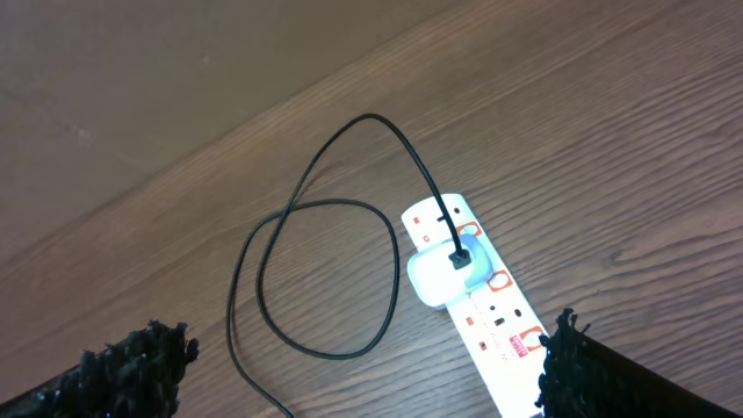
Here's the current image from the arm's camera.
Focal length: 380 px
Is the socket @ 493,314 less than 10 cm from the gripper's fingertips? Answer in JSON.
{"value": false}
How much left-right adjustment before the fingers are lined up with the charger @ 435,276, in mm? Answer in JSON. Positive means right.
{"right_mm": 57}
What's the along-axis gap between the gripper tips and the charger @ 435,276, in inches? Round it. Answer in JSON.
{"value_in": 8}
